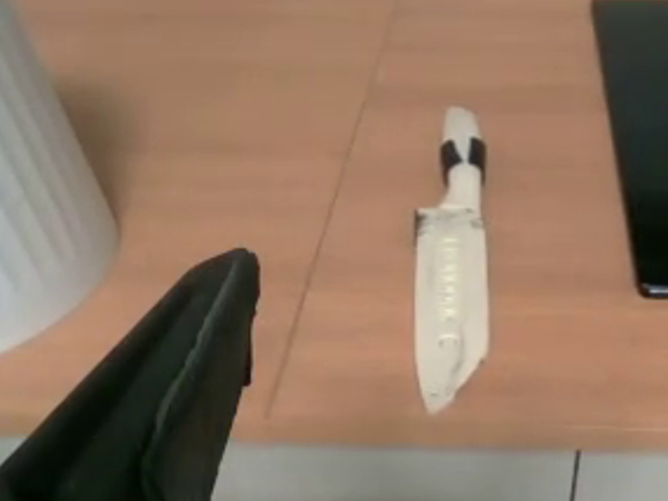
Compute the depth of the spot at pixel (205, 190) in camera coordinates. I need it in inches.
Its depth is about 20.2 in.
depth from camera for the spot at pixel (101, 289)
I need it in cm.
46.0 cm, roughly.
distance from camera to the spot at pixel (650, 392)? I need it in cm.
I'd estimate 35.6 cm.
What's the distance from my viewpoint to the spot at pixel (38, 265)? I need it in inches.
Somewhere near 17.4 in.
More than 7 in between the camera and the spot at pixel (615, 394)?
Yep.
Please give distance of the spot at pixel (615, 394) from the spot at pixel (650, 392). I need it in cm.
I'd say 1.8 cm.
